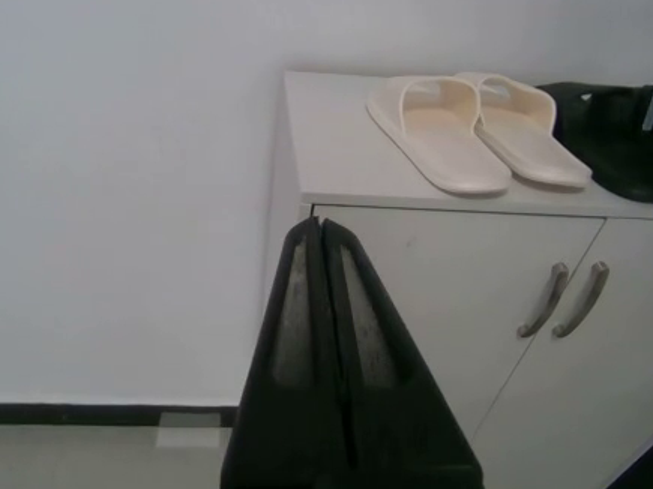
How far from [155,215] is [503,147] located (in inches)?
13.48

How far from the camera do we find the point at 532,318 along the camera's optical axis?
36.2 centimetres

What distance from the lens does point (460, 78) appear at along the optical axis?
34.2 centimetres

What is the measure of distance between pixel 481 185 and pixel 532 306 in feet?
0.39

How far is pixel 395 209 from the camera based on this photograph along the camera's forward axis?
0.28 meters

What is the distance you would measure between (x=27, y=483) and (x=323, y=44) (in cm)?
67.0

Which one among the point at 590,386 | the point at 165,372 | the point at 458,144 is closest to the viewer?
the point at 458,144

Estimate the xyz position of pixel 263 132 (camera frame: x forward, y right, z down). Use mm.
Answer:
(463, -61, -106)

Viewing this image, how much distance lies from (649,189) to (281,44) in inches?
11.60

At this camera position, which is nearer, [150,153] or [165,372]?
[150,153]

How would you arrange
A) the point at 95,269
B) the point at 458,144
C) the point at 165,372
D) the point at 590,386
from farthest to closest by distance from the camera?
the point at 165,372
the point at 95,269
the point at 590,386
the point at 458,144

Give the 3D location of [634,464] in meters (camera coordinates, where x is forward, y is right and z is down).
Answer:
(0.522, 0.313, 0.226)

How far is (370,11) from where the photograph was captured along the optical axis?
16.66 inches

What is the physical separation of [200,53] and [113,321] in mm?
345

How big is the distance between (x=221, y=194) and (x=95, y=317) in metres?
0.24

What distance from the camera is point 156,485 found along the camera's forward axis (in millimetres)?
655

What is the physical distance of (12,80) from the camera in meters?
0.40

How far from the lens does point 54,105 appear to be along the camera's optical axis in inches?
16.53

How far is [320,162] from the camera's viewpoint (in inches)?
11.56

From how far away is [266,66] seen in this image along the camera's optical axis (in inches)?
17.00

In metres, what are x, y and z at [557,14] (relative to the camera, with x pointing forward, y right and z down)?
(0.458, 0.204, -0.205)

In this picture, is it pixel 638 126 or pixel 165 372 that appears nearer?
pixel 638 126

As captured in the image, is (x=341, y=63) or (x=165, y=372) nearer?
(x=341, y=63)
